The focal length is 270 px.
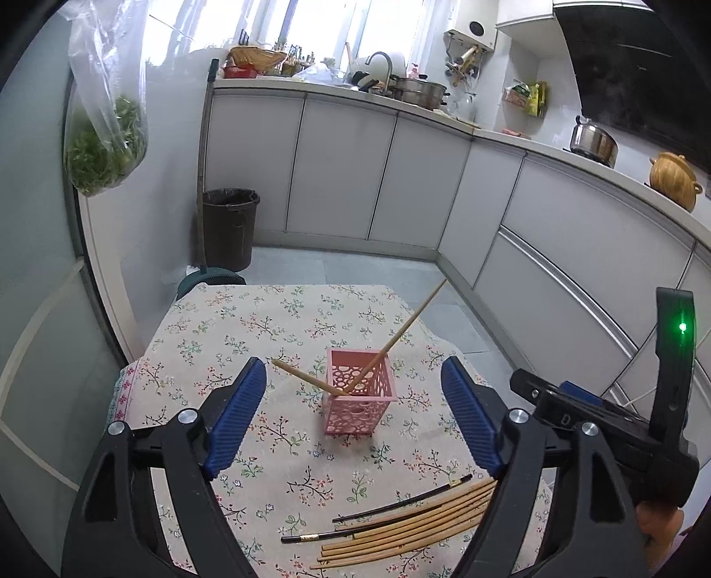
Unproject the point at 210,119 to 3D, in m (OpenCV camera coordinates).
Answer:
(-0.611, -0.722, 0.867)

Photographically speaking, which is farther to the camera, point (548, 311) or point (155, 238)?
point (548, 311)

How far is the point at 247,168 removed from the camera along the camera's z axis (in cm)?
104.0

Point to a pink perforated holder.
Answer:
(359, 391)

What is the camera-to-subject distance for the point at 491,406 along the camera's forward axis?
83mm

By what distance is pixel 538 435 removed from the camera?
0.210ft

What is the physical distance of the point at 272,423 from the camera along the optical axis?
328 millimetres

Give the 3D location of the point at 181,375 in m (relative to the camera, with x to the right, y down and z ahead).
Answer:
(-0.266, 0.129, 0.345)

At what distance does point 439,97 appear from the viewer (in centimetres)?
114.8

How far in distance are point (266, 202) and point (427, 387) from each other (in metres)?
1.049

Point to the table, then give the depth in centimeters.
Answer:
[249, 329], 45.5 centimeters

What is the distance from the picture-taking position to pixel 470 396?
90 mm

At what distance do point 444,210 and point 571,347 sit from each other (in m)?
0.935

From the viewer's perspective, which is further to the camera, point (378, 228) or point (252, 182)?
point (378, 228)

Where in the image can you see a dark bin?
(229, 227)

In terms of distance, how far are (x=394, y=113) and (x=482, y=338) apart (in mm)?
1030

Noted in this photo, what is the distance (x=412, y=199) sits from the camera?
127.2 centimetres

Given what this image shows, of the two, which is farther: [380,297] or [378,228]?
[378,228]

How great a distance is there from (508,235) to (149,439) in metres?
1.136

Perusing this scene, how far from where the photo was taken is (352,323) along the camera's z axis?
0.530m
